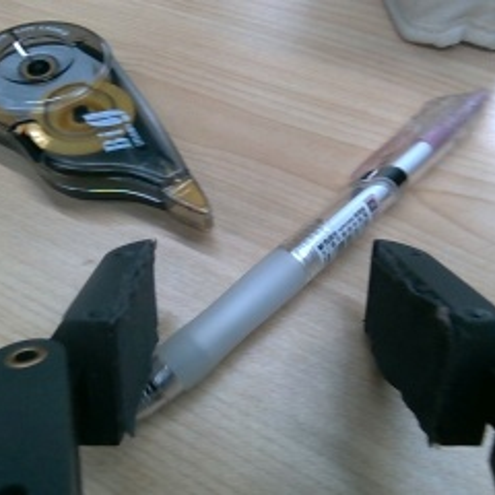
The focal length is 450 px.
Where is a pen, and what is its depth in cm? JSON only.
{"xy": [201, 345], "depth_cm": 9.9}
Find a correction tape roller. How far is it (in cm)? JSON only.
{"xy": [52, 97], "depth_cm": 13.5}
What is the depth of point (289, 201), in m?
0.131
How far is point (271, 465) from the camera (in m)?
0.092
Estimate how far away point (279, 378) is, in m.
0.102
